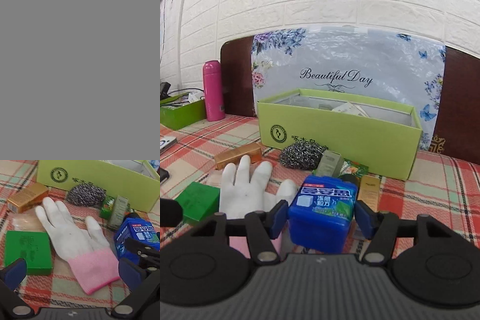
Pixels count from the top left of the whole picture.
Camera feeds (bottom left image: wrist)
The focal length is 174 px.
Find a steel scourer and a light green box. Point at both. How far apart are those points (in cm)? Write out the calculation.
Steel scourer: at (86, 195), depth: about 31.1 cm
Light green box: at (98, 179), depth: about 32.6 cm
Difference across the image: about 4.2 cm
Depth difference = 32.6 - 31.1 = 1.5 cm
Straight-line distance = sqrt(difference across the image^2 + depth difference^2) = sqrt(4.2^2 + 1.5^2) = 4.5 cm
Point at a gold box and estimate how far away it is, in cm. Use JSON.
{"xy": [28, 198], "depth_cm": 27.1}
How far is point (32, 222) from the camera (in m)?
0.247
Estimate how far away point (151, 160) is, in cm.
44.1
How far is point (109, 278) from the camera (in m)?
0.215
